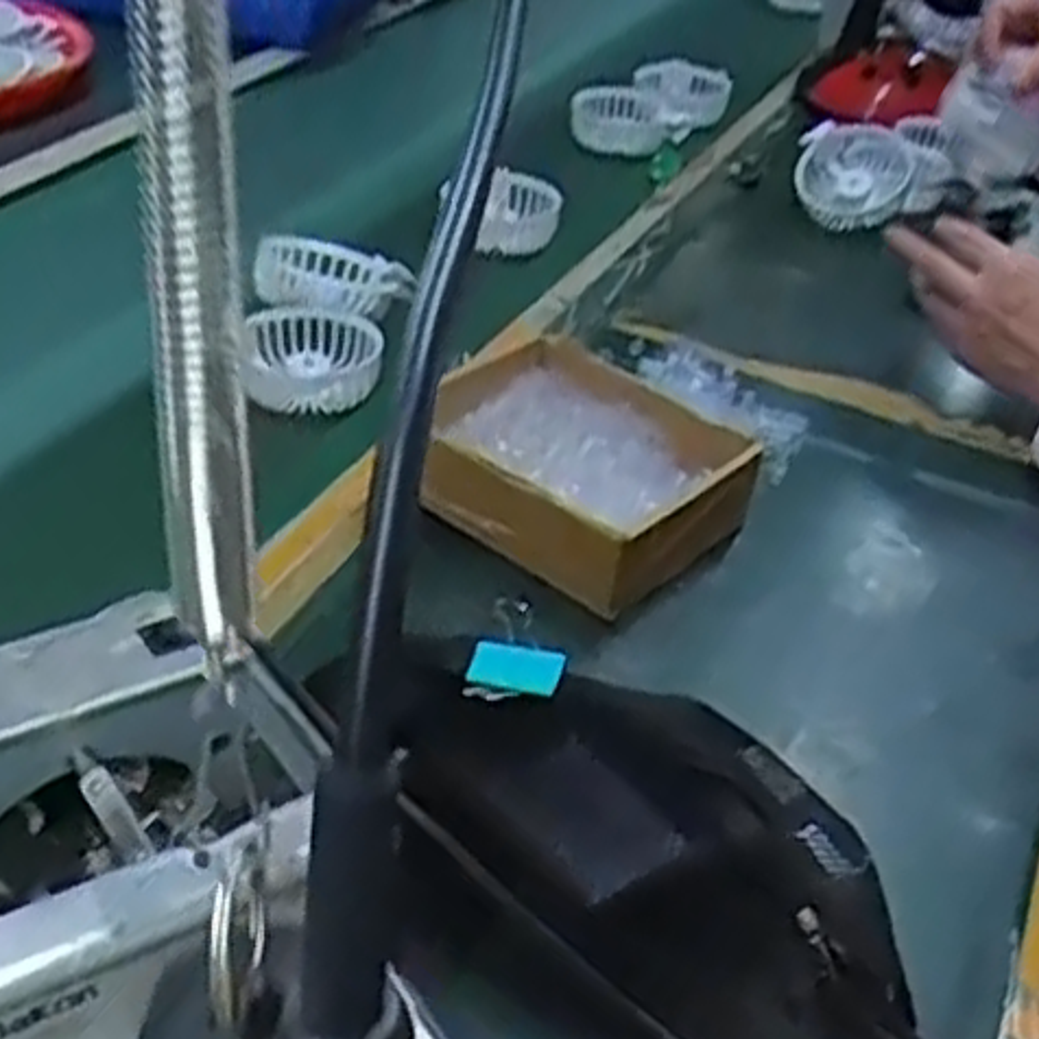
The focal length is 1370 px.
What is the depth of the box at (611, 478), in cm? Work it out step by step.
Edge pixels: (440, 385), (724, 541)
Real size ≈ 17.2 cm
Apparent size = √((724 - 440)² + (541 - 385)²) = 324 px
Distance = focal length · real size / apparent size = 1370 · 17.2 / 324 = 72.7 cm
